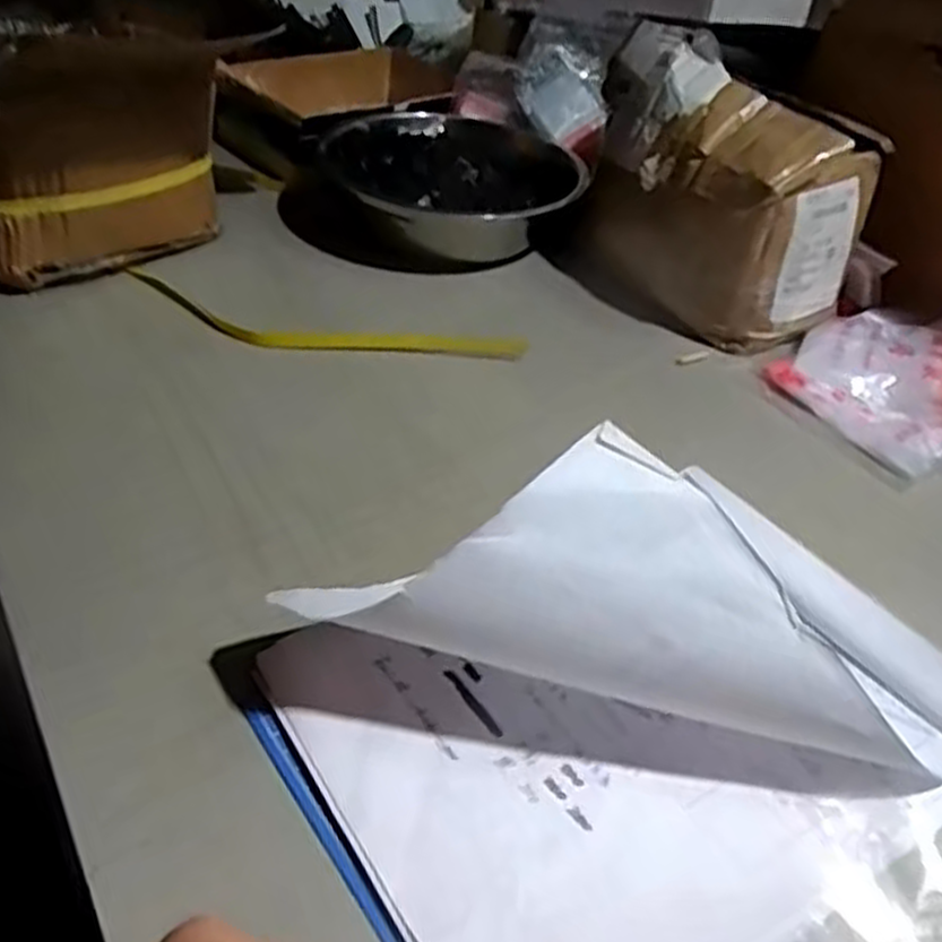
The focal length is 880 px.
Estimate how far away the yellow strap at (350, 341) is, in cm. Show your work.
Edge pixels: (129, 275), (526, 348)
True size ~ 31.2 cm
Size in pixels = sqrt((526 - 129)**2 + (348 - 275)**2) = 404 px
Distance = focal length * true size / size in pixels = 880 * 31.2 / 404 = 68.0 cm
